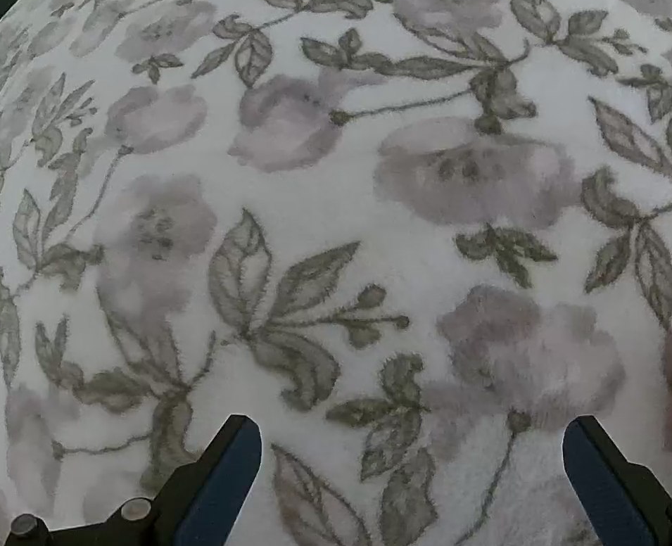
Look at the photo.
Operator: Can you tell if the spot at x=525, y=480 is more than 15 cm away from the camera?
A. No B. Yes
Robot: A
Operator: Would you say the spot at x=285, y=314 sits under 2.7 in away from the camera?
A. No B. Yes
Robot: A
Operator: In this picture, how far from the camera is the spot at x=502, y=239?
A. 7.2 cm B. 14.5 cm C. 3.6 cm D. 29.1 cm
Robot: B
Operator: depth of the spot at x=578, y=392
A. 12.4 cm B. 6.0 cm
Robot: A
